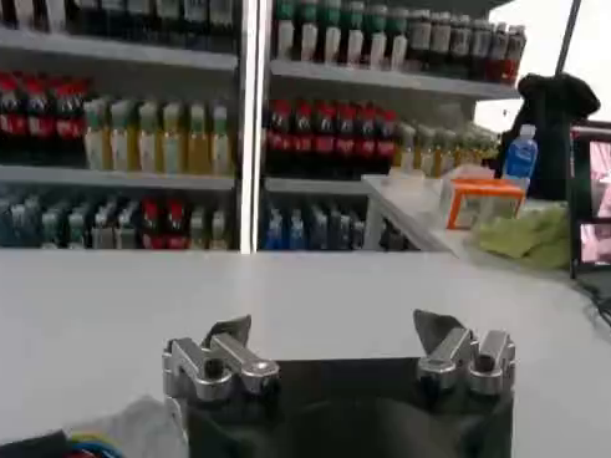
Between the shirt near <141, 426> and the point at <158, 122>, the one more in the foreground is the shirt near <141, 426>.
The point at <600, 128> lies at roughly 0.63 m from the camera.
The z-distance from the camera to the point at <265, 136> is 1.21 m.
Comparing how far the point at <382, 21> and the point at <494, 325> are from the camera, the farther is the point at <382, 21>.
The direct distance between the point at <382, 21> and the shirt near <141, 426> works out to 1.32 m.
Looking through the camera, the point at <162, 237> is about 1.34 m away.
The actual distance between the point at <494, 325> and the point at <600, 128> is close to 0.40 m.
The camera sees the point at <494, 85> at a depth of 1.39 m.
